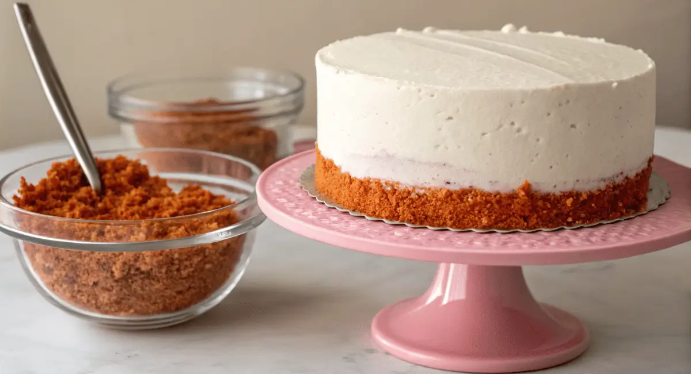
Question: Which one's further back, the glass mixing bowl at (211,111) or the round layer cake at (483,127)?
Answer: The glass mixing bowl.

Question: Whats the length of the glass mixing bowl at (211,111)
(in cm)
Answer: 16.1 cm.

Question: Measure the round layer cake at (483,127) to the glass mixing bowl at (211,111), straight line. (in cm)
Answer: 41.8 cm.

